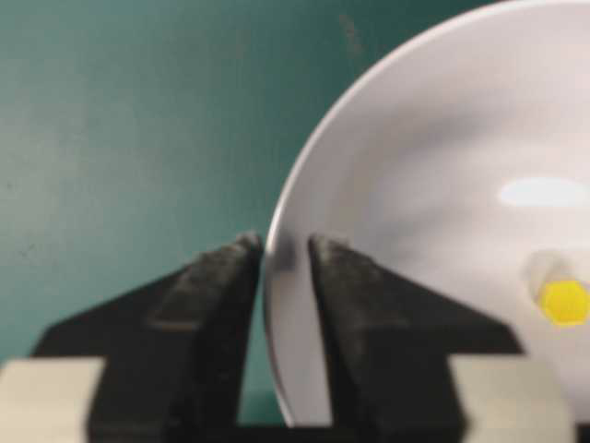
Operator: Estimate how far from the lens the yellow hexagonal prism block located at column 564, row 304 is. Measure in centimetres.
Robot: 19.2 cm.
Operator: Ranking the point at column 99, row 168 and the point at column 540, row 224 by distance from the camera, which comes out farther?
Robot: The point at column 99, row 168.
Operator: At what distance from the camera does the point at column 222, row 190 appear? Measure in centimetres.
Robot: 23.2 cm.
